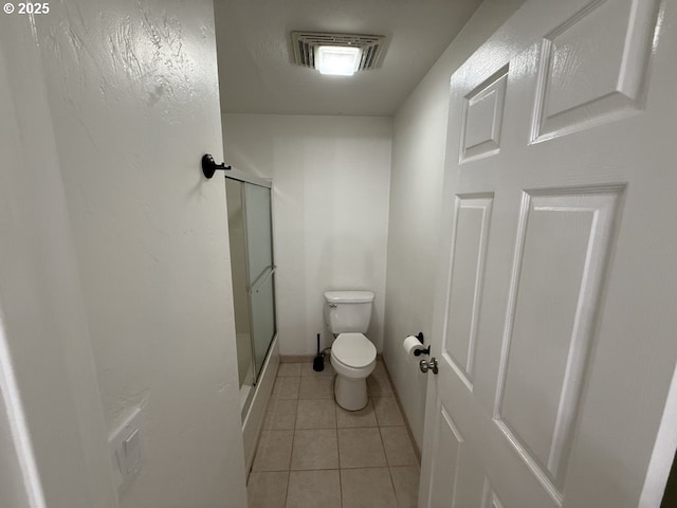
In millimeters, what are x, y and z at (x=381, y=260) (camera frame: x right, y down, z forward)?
(396, 64, 2469)

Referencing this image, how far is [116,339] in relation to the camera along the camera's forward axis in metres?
0.49

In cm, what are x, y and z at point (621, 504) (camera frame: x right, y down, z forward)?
(43, 38, 41)

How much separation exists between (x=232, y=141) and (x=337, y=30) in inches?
53.8

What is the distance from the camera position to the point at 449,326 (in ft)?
3.13

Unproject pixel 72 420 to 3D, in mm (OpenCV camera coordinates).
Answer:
(-333, 209, 334)

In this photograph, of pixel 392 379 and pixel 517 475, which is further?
pixel 392 379

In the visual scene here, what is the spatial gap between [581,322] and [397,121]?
6.63 ft

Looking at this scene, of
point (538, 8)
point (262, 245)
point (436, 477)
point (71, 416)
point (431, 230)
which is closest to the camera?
point (71, 416)

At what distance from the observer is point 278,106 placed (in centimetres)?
202

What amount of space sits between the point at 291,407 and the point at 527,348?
1.91 meters

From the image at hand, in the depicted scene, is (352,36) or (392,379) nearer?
(352,36)

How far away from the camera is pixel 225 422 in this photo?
97 cm

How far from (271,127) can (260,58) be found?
839 millimetres

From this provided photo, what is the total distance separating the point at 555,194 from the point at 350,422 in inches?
76.4

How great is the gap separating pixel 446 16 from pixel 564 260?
3.65 feet

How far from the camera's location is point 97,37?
0.45 meters

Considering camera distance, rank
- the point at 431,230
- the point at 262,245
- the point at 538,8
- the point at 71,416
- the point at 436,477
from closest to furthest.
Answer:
the point at 71,416 → the point at 538,8 → the point at 436,477 → the point at 431,230 → the point at 262,245

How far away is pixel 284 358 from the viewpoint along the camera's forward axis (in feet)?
8.57

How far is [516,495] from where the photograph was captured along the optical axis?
0.62 metres

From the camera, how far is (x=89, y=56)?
0.43 metres

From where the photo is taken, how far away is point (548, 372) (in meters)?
0.54

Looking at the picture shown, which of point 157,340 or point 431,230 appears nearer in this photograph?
point 157,340
